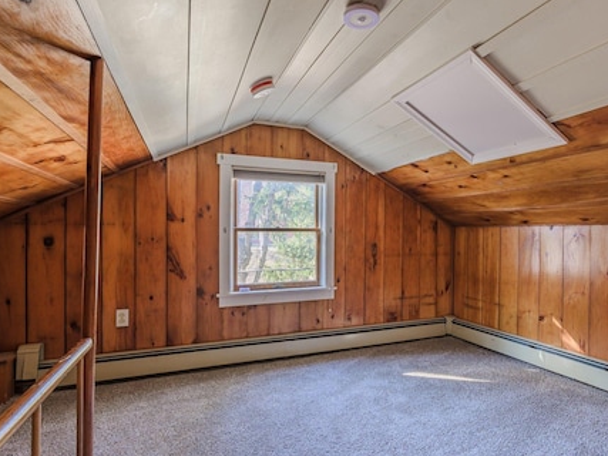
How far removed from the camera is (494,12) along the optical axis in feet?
4.49

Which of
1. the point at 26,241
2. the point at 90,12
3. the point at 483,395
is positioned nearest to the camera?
the point at 90,12

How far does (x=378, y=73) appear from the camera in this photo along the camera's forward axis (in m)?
2.04

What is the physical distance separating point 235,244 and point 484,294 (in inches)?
87.9

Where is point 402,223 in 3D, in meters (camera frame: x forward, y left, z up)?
(3.72, -0.93, 0.04)

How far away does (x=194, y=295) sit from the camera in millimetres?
3137

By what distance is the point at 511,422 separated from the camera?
2.02m

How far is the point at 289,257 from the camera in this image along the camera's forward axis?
346cm

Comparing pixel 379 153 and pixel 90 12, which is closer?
pixel 90 12

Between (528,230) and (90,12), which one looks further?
(528,230)

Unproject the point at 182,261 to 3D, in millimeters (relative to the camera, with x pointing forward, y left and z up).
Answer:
(3122, 857, -251)

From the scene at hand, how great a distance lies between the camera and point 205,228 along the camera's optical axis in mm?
3184

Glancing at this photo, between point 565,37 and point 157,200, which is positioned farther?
point 157,200

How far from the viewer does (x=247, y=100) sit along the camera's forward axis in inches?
95.2

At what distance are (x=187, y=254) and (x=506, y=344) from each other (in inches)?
104

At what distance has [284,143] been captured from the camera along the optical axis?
3351 mm

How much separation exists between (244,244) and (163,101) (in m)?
1.56

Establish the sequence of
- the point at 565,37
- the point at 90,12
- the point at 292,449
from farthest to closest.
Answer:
1. the point at 292,449
2. the point at 565,37
3. the point at 90,12

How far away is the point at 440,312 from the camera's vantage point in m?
3.85

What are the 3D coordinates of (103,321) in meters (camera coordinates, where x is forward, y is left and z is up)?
(2.96, 1.33, -0.64)

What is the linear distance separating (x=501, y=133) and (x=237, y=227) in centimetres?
205

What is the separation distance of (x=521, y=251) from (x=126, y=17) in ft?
10.2

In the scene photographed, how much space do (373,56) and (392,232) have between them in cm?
207
